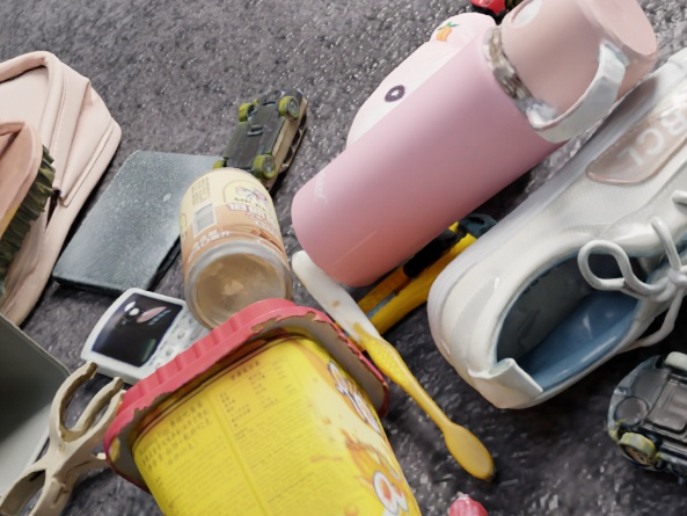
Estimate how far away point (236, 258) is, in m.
0.58
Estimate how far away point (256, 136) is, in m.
0.68
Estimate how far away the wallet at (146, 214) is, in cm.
73.2
